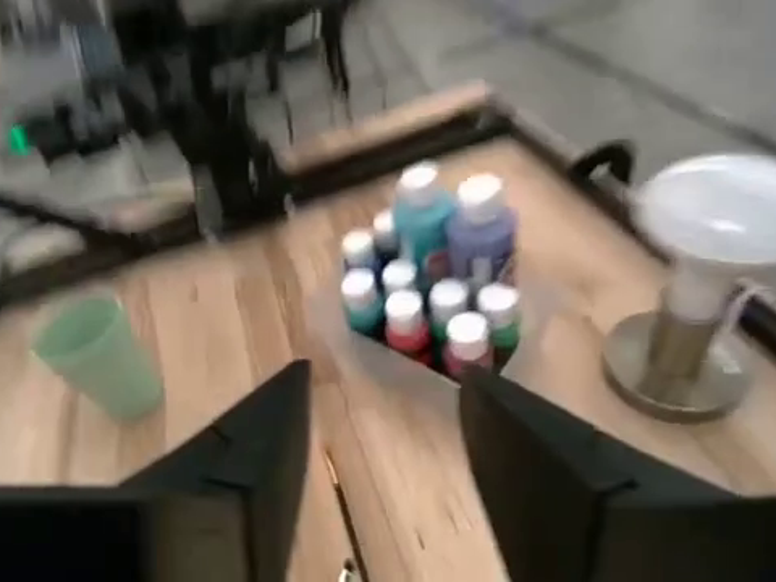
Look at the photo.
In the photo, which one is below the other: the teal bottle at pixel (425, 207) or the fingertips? The fingertips.
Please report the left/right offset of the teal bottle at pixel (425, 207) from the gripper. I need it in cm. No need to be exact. 5 cm right.
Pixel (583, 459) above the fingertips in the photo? No.
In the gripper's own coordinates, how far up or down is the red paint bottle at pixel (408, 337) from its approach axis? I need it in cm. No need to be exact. 11 cm down.
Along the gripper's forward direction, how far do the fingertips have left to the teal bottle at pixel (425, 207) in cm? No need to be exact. 30 cm.
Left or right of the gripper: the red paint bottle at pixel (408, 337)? Right.
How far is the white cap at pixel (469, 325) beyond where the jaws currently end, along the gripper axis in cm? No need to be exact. 23 cm.
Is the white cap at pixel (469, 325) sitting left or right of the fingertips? Right.
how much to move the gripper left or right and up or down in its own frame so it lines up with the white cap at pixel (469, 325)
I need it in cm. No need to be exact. 8 cm right / 9 cm down.
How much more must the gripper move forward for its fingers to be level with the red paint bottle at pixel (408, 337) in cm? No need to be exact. 26 cm.
